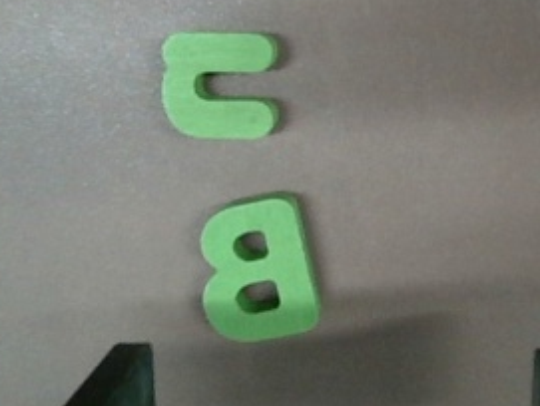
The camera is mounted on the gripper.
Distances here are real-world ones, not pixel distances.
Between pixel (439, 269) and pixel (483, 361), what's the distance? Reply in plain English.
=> I get 2.4 cm.
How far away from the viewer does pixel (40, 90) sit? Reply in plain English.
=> It's roughly 18.4 cm from the lens.
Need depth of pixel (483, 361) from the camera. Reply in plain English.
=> The depth is 18.2 cm.
